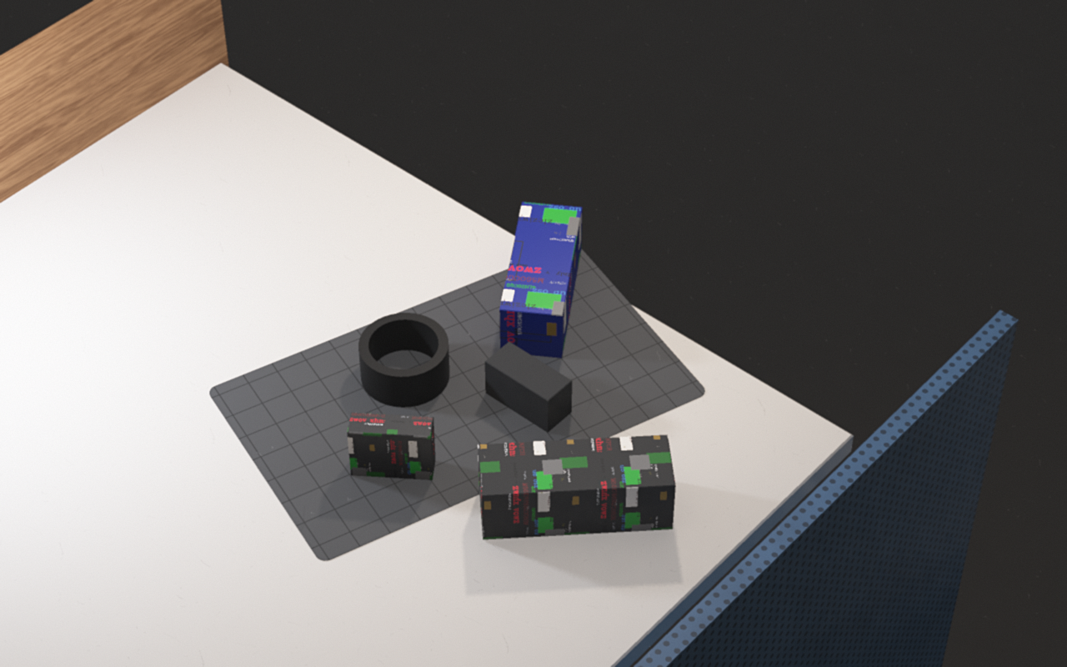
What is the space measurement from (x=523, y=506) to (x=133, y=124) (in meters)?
0.821

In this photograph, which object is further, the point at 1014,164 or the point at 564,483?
the point at 1014,164

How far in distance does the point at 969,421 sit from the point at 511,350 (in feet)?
1.662

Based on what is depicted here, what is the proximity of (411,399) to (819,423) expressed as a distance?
1.436 ft

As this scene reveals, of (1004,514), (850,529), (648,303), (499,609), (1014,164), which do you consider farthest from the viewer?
(1014,164)

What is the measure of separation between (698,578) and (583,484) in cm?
14.9

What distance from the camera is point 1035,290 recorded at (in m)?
3.529

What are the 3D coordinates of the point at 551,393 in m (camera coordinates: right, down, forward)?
(0.019, 0.064, 2.289)

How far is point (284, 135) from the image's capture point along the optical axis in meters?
2.670

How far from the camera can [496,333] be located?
7.958 feet

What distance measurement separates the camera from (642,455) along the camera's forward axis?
2.203 meters

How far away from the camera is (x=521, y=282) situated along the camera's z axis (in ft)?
7.829

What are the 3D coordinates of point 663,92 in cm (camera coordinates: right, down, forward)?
(23.3, -43.0, 389.1)

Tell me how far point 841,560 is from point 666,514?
25.3 cm

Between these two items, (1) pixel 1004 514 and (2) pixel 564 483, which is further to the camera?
(1) pixel 1004 514

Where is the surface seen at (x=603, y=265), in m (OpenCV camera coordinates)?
(0.116, -0.112, 3.571)

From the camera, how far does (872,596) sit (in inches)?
83.79

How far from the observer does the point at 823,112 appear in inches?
151.60

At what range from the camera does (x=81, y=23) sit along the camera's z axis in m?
2.543

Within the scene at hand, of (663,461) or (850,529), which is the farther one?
(663,461)

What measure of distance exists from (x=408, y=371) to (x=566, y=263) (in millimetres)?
226

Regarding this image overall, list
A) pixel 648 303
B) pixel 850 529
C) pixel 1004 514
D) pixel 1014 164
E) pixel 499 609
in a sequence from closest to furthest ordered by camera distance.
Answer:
pixel 850 529 → pixel 499 609 → pixel 1004 514 → pixel 648 303 → pixel 1014 164

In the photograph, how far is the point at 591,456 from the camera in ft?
7.225
